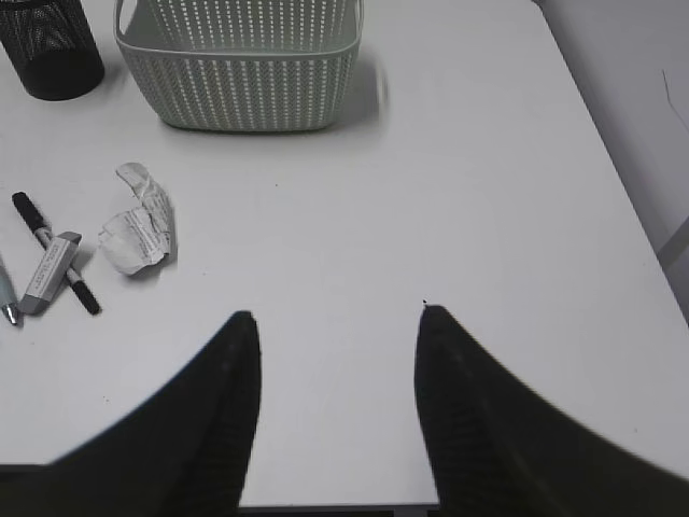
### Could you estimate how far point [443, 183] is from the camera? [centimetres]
45.4 centimetres

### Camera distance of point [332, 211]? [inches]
17.0 inches

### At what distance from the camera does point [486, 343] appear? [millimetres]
363 millimetres

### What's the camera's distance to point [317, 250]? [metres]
0.406 metres

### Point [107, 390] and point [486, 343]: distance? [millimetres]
249 millimetres

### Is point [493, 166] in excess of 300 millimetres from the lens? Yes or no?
Yes

